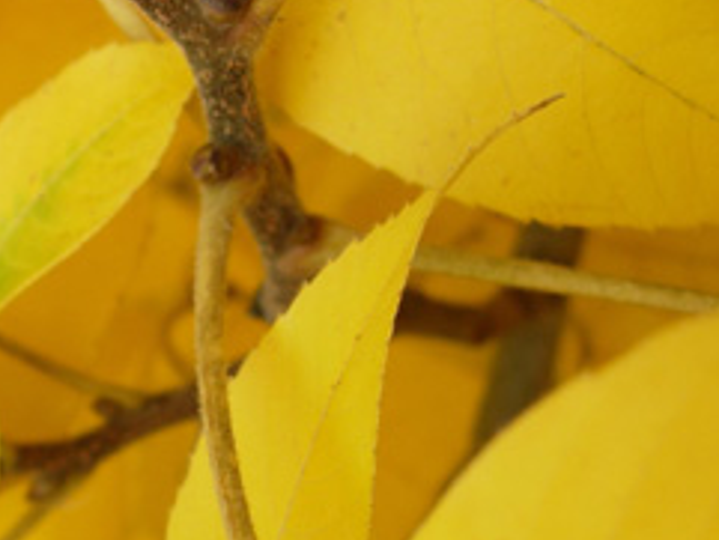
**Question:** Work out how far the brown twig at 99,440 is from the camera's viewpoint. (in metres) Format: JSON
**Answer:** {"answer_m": 0.256}

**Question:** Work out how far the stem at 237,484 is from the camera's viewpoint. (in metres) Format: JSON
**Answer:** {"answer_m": 0.182}

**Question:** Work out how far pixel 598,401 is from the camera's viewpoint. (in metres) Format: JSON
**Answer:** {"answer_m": 0.153}

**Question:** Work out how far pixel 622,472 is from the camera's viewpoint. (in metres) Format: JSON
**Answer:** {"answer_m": 0.153}

